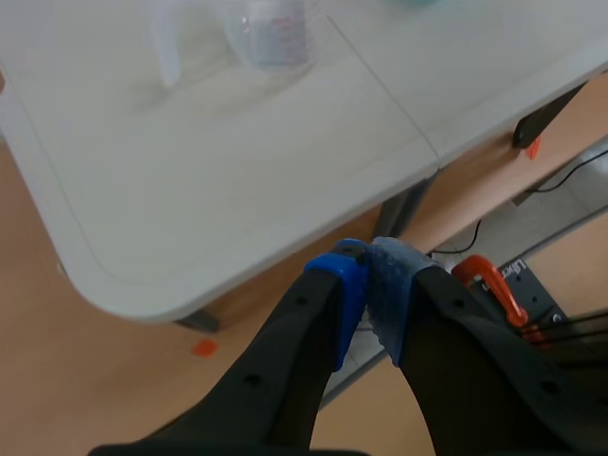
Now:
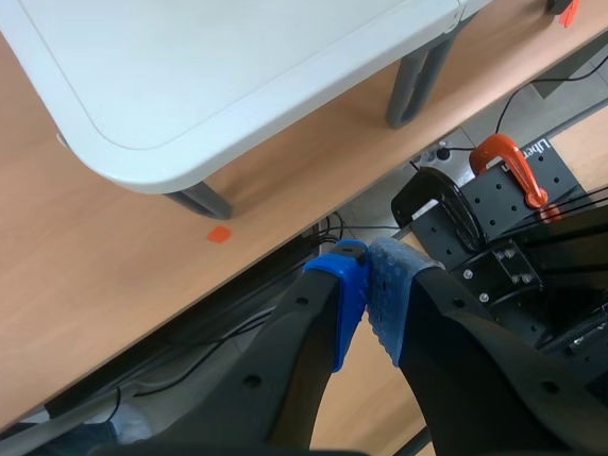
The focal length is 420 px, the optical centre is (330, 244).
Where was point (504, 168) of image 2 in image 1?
[484, 287]
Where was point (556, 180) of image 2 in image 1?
[534, 299]
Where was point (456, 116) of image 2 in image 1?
[437, 236]
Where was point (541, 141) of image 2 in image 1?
[518, 262]
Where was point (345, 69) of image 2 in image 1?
[336, 212]
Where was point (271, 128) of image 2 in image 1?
[264, 263]
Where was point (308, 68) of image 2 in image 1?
[301, 210]
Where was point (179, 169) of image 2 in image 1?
[173, 303]
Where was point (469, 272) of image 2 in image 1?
hidden
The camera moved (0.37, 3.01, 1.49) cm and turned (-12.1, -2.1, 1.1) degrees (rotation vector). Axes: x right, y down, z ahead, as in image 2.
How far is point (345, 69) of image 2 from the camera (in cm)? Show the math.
In image 1: (336, 212)
Lens distortion: small
Corrected for the turn = (336, 212) rotated by (12.1, 2.1, -1.1) degrees = (350, 120)
Disparity in y = 120 - 69 = 51 px
Pixels from centre = 120 - 244 = -124 px
Depth = (focal length * move down - pixels from centre * move ahead) / disparity = (420 * 3.01 - (-124) * 1.49) / 51 = (1264.2 - (-184.76)) / 51 = 1448.96 / 51 = 28.4 cm
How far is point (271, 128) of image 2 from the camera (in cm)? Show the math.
In image 1: (264, 263)
Lens distortion: small
Corrected for the turn = (264, 263) rotated by (12.1, 2.1, -1.1) degrees = (279, 175)
Disparity in y = 175 - 128 = 47 px
Pixels from centre = 175 - 244 = -69 px
Depth = (focal length * move down - pixels from centre * move ahead) / disparity = (420 * 3.01 - (-69) * 1.49) / 47 = (1264.2 - (-102.81)) / 47 = 1367.01 / 47 = 29.1 cm
